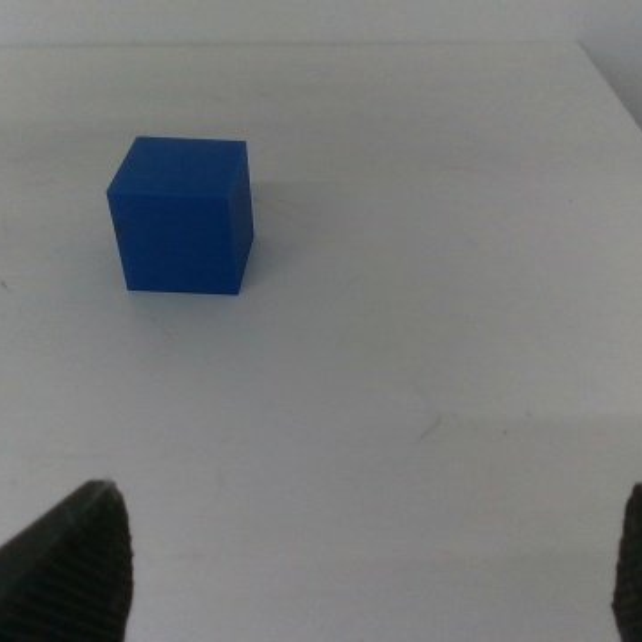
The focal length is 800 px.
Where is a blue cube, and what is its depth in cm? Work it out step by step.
Location: (179, 214)
Opposite edges: (180, 139), (180, 291)
Span in pixels = 291 − 139 = 152 px
Real span ≈ 6.9 cm
Depth = focal length × real span / span in pixels = 800 × 6.9 / 152 = 36.3 cm
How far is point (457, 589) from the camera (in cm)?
25.1
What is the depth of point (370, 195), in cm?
43.8
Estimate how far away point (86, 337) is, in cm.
34.6
